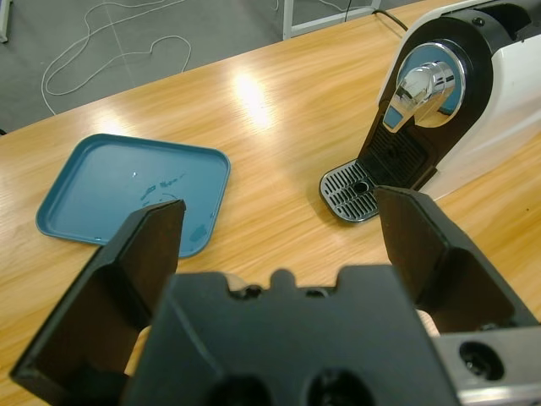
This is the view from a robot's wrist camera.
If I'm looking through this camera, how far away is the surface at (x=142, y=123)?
41.1 centimetres
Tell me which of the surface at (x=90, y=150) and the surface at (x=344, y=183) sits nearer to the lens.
the surface at (x=344, y=183)
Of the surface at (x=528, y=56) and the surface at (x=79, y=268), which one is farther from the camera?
the surface at (x=79, y=268)
